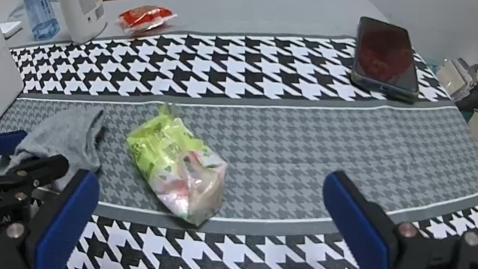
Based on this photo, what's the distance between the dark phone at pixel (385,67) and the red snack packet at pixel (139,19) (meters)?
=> 0.303 m
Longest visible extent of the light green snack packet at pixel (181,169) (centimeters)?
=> 7.3 cm
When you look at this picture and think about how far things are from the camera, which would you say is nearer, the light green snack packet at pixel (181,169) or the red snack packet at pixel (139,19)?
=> the light green snack packet
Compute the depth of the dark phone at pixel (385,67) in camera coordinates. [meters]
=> 0.245 m
